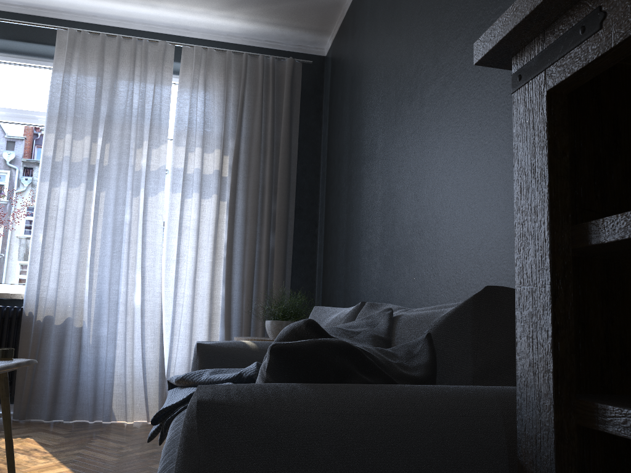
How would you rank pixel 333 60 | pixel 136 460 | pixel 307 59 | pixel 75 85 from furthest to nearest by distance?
pixel 307 59
pixel 333 60
pixel 75 85
pixel 136 460

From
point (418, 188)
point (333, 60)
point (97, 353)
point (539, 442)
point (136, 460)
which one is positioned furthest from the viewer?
point (333, 60)

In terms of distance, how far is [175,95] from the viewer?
451 cm

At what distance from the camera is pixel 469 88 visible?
1951 mm

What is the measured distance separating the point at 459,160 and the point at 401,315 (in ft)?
2.33

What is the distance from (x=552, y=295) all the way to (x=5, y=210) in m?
4.32

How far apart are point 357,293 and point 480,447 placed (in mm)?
2344

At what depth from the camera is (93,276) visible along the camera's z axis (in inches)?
149

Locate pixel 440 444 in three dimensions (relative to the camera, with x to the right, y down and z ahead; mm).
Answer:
(188, 301, 824)

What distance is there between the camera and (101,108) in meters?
3.99

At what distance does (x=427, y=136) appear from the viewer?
90.3 inches

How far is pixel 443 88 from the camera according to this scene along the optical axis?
2.17m

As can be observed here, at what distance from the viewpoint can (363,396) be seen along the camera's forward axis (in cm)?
87

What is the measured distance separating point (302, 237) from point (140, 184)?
129cm

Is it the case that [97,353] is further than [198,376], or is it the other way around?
[97,353]

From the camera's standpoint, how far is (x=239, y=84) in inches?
167

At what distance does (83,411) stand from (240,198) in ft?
5.99

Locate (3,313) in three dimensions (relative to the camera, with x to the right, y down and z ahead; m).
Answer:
(-2.13, 0.47, 3.73)

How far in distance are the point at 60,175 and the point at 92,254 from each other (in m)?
0.61

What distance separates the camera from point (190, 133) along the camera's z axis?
405cm

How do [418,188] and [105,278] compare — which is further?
[105,278]

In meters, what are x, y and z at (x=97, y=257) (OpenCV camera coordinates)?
(-1.51, 0.08, 3.80)

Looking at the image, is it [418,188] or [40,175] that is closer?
[418,188]
